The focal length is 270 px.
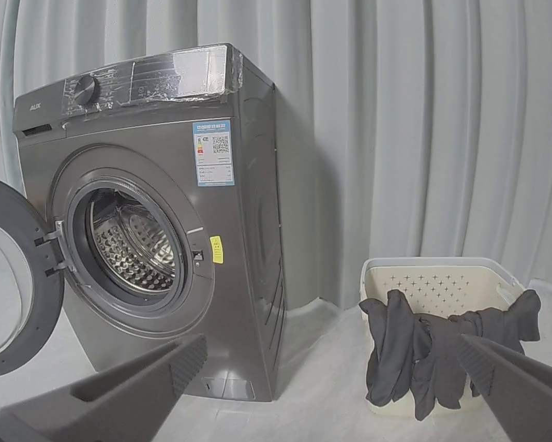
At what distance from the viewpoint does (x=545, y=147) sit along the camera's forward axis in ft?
2.174

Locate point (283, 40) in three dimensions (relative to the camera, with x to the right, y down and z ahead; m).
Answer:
(0.006, -0.546, 0.716)

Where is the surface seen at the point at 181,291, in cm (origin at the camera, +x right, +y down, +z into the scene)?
(-20.3, 14.9, 56.6)

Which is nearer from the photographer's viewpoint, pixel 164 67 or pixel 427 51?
pixel 164 67

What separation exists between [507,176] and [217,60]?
974 mm

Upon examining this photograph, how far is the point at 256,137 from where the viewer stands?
0.578m

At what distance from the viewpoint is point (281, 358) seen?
2.711ft

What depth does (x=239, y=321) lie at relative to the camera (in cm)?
56.3

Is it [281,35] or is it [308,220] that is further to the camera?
[308,220]

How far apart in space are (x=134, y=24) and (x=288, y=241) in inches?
39.13

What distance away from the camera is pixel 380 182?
0.884 meters

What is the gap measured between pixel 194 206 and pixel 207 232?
52 millimetres

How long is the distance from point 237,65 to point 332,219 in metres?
0.628

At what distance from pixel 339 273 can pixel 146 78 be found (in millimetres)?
836

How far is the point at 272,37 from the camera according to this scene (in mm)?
733

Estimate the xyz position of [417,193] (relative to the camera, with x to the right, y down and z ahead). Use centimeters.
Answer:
(45.7, -8.7, 79.1)

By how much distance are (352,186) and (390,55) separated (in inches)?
18.03

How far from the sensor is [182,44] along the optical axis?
2.714ft

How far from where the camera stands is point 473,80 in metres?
0.644

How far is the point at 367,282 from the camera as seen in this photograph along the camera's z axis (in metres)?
0.646

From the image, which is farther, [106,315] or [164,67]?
[106,315]
